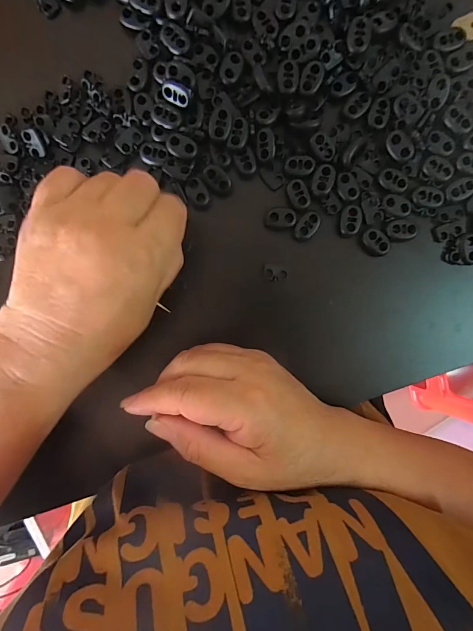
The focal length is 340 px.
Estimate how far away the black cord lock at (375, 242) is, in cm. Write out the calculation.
Endpoints: (361, 242), (390, 242)
Physical size ≈ 2.0 cm
Size in the image = 390 - 361 = 29 px
Depth = focal length * physical size / size in the image = 340 * 2.0 / 29 = 23.4 cm
